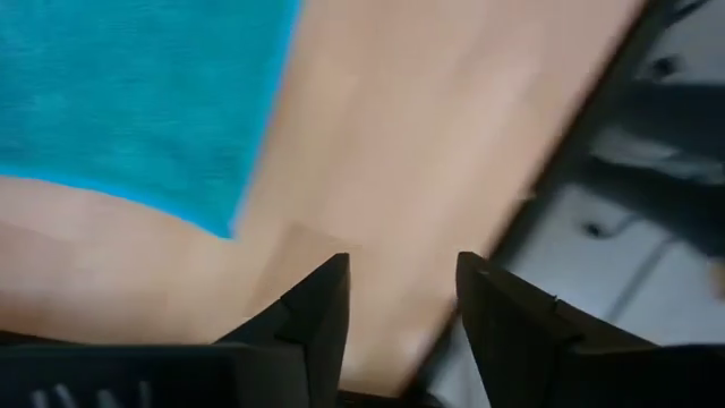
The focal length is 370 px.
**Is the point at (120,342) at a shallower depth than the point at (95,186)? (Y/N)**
N.

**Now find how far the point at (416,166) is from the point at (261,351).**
7.6 in.

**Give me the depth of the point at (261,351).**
1.6 in.

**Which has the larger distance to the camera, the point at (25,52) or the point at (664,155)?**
The point at (664,155).

